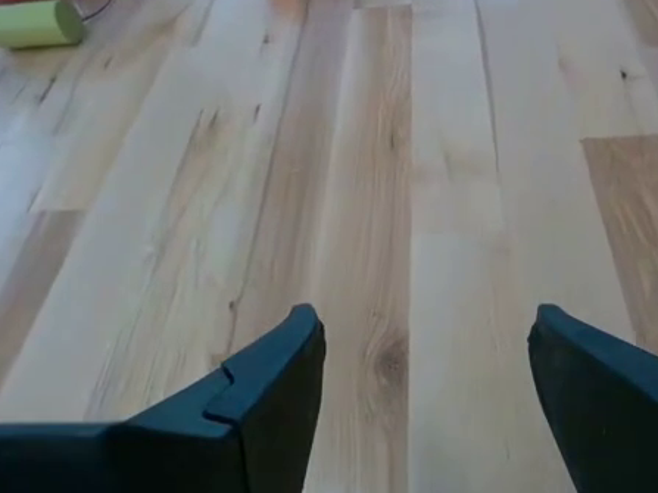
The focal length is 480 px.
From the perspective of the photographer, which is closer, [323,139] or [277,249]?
[277,249]

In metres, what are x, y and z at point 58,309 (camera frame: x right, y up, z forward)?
(-0.126, -0.030, 0.237)

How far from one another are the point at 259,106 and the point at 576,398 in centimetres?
26.0

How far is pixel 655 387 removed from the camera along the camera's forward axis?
6.1 centimetres

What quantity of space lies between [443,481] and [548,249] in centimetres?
10.6

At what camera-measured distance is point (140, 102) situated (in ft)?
1.062

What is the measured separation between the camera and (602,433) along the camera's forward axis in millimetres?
71

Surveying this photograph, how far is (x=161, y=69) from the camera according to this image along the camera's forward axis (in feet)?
1.121

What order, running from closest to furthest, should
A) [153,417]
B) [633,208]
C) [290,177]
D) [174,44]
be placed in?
[153,417] → [633,208] → [290,177] → [174,44]

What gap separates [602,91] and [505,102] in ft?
0.174

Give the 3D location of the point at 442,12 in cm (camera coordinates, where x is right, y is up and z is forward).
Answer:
(7.8, 16.1, 32.0)

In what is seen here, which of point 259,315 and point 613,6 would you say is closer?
point 259,315

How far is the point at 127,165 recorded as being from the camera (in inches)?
11.38

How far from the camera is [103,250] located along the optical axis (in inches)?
9.99

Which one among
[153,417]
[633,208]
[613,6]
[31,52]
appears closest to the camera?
[153,417]

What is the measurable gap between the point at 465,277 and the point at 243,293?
99 millimetres

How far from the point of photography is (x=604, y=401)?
0.229 feet

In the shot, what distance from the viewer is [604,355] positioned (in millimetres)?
73

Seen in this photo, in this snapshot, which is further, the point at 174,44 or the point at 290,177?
the point at 174,44

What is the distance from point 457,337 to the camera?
186mm

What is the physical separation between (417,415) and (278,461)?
110 millimetres

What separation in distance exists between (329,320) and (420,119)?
0.128m

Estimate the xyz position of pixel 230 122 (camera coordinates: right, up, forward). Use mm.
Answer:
(-58, 74, 294)
